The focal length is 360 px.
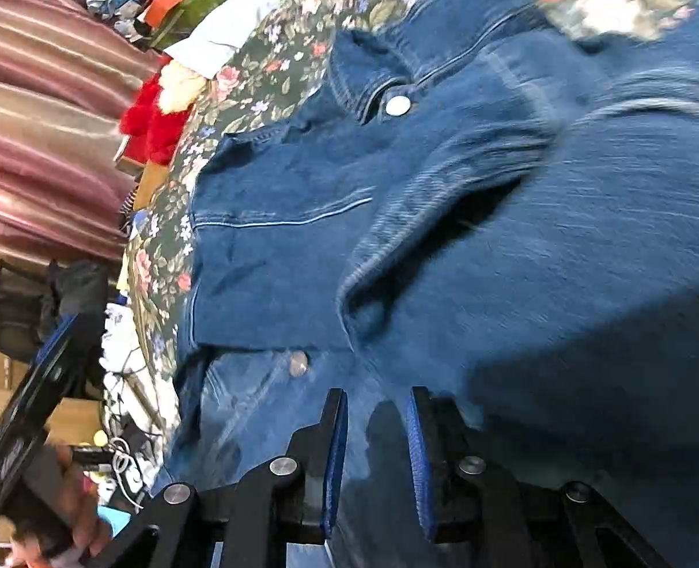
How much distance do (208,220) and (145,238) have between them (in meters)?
0.135

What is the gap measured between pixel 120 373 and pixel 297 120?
81.9 centimetres

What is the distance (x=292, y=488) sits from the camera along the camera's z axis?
74mm

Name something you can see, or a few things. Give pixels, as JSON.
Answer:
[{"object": "jacket", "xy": [545, 234]}, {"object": "sleeve", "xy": [574, 261]}]

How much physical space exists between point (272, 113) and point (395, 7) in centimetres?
18.2

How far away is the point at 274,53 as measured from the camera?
0.380m

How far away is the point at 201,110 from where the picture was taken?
0.420 m

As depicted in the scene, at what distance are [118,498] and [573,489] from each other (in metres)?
0.923

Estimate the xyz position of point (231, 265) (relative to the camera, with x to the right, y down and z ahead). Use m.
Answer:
(-0.112, -0.018, 0.322)

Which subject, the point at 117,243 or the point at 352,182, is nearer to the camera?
the point at 352,182

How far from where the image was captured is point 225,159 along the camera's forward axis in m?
0.331

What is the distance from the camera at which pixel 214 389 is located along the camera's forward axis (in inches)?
11.84

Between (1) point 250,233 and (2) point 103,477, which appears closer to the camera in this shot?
(1) point 250,233

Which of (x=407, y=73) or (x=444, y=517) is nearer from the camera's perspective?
(x=444, y=517)

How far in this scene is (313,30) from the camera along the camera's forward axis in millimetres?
353

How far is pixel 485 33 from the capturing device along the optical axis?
175 millimetres

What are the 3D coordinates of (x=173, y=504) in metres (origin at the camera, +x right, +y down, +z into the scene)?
(-0.042, 0.050, 0.063)

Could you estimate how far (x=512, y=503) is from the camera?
2.34 inches
